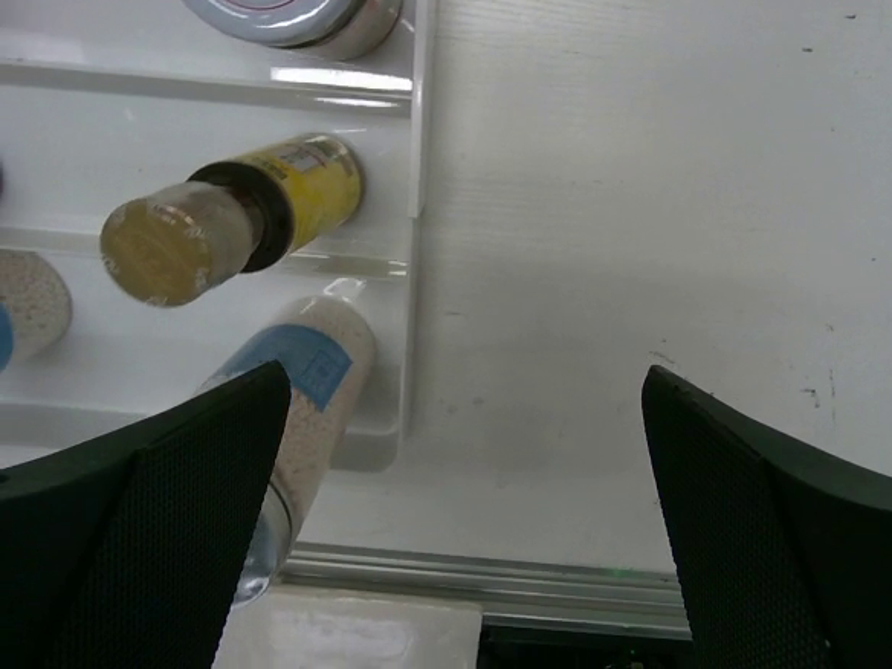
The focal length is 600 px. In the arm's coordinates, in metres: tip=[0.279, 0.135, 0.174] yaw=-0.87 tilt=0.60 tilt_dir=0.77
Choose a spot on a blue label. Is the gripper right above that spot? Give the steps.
Blue label: pixel (313, 359)
Going straight down, the gripper lands at: (491, 252)
Gap right in the picture ≈ -0.070 m
Gap up in the picture ≈ -0.032 m
Picture right, in the arm's axes = (cos(yaw), sin(yaw)) = (cos(-0.87), sin(-0.87)) = (0.645, -0.764)
Picture up, in the arm's axes = (-sin(yaw), cos(yaw)) = (0.764, 0.645)
Move = gap right × picture right + gap up × picture up = -0.070 × (0.645, -0.764) + (-0.032) × (0.764, 0.645) = (-0.070, 0.033) m
Goal = tip + move = (0.279, 0.135) + (-0.070, 0.033) = (0.209, 0.168) m
Distance to move = √((-0.070)² + 0.033²) = 0.077 m
Lined up (within 0.02 m)? 0.077 ≥ 0.02, so no
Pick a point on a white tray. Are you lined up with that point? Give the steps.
White tray: pixel (124, 92)
Going straight down, the gripper lands at: (491, 252)
Gap right in the picture ≈ -0.173 m
Gap up in the picture ≈ 0.076 m
Picture right, in the arm's axes = (cos(yaw), sin(yaw)) = (cos(-0.87), sin(-0.87)) = (0.645, -0.764)
Picture up, in the arm's axes = (-sin(yaw), cos(yaw)) = (0.764, 0.645)
Move = gap right × picture right + gap up × picture up = -0.173 × (0.645, -0.764) + 0.076 × (0.764, 0.645) = (-0.054, 0.181) m
Goal = tip + move = (0.279, 0.135) + (-0.054, 0.181) = (0.225, 0.316) m
Distance to move = √((-0.054)² + 0.181²) = 0.189 m
Lined up (within 0.02 m)? 0.189 ≥ 0.02, so no
